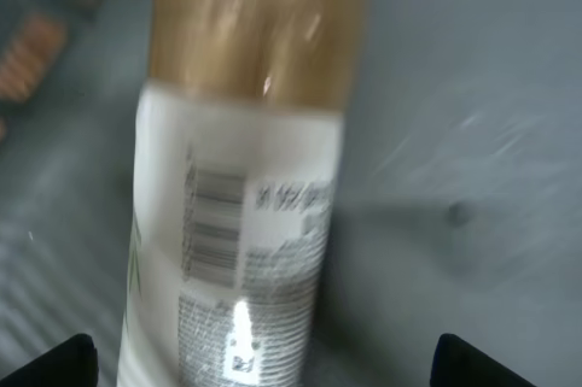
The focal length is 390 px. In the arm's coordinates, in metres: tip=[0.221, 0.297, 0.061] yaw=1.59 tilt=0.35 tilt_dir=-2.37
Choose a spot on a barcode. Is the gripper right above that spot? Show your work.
Barcode: pixel (214, 216)
Where the gripper would land: (254, 356)
Error right in the image ≈ -0.006 m
Error up in the image ≈ 0.036 m
Image right, in the arm's axes = (cos(yaw), sin(yaw)) = (cos(1.59), sin(1.59)) = (-0.019, 1.000)
Image up, in the arm's axes = (-sin(yaw), cos(yaw)) = (-1.000, -0.019)
Move = error right · image right + error up · image up = -0.006 · (-0.019, 1.000) + 0.036 · (-1.000, -0.019) = (-0.036, -0.007) m
New position = tip + move = (0.221, 0.297) + (-0.036, -0.007) = (0.185, 0.290) m
Distance to move = √((-0.036)² + (-0.007)²) = 0.037 m
Lined up (within 0.02 m)? 0.037 ≥ 0.02, so no
